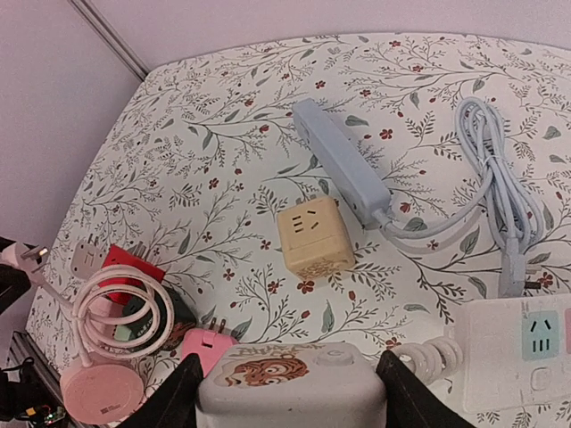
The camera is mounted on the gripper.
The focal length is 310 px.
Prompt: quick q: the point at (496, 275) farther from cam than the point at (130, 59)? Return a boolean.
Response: false

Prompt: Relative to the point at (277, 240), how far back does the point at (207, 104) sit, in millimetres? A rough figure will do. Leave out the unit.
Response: 168

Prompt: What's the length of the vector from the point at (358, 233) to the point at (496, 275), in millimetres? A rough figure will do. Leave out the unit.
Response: 147

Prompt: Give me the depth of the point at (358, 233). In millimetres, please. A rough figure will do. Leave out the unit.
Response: 305

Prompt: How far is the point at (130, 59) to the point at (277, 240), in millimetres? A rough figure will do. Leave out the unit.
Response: 670

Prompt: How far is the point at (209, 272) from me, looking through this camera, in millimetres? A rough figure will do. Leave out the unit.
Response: 349

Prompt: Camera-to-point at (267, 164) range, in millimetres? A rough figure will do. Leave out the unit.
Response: 390

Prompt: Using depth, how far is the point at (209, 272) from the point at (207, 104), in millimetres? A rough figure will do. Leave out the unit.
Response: 307

